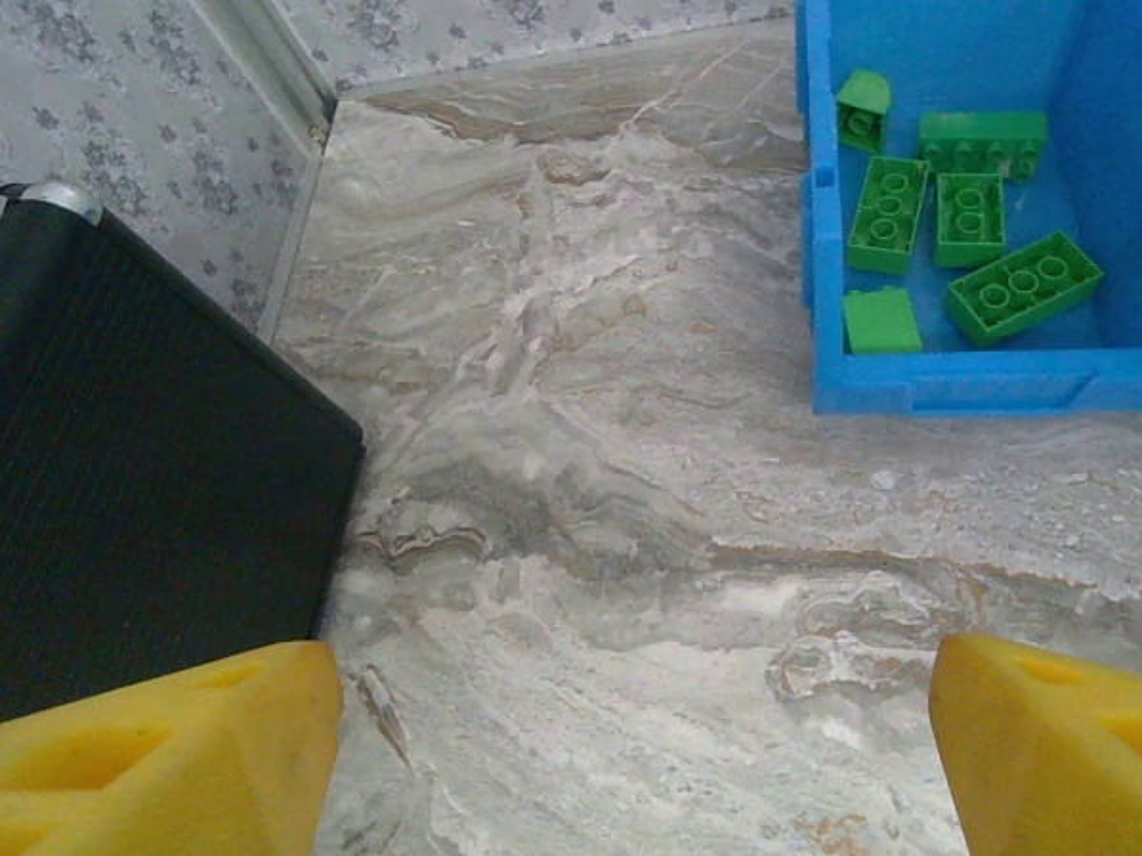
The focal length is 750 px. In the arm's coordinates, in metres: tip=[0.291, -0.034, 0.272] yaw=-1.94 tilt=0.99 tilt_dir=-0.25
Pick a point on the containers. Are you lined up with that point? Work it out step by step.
Containers: at (993, 385)
Where the gripper would land if it went straight down: (744, 790)
Gap right in the picture ≈ 0.120 m
Gap up in the picture ≈ 0.150 m
Picture right, in the arm's axes = (cos(yaw), sin(yaw)) = (cos(-1.94), sin(-1.94)) = (-0.361, -0.933)
Picture up, in the arm's axes = (-sin(yaw), cos(yaw)) = (0.933, -0.361)
Move = gap right · picture right + gap up · picture up = 0.120 · (-0.361, -0.933) + 0.150 · (0.933, -0.361) = (0.097, -0.166) m
New position = tip + move = (0.291, -0.034) + (0.097, -0.166) = (0.388, -0.200) m
Distance to move = √(0.097² + (-0.166)²) = 0.192 m
Lined up (within 0.02 m)? 0.192 ≥ 0.02, so no
